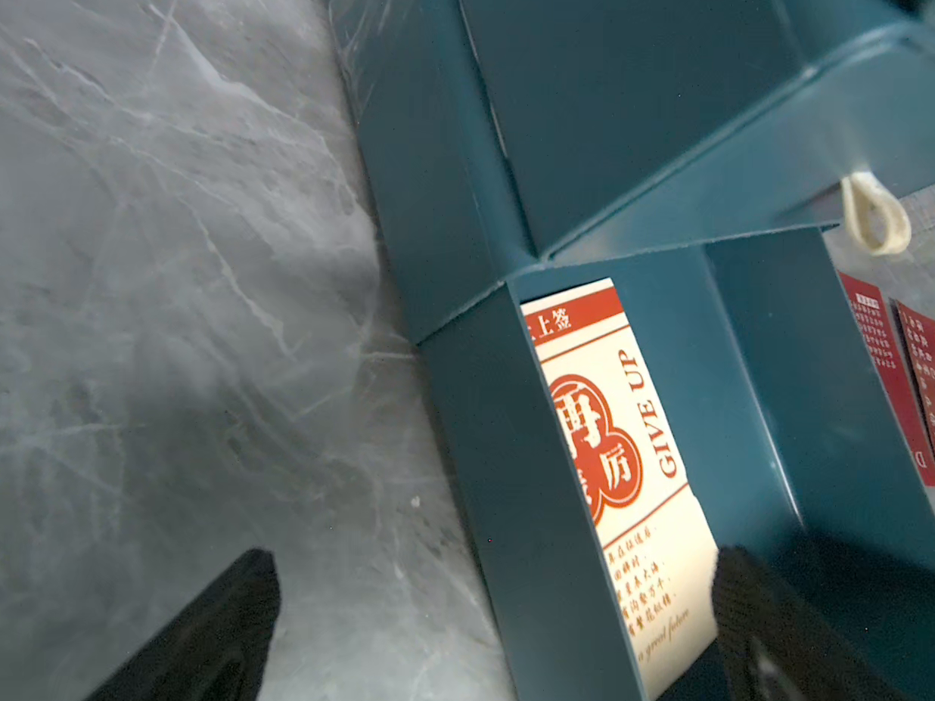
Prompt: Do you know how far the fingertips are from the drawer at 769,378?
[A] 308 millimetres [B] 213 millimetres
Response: B

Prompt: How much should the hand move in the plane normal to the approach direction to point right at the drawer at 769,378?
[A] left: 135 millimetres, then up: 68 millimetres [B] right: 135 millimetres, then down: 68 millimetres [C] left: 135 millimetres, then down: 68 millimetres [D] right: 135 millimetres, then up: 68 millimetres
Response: B

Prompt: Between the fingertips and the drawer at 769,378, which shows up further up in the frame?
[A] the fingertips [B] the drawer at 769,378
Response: B

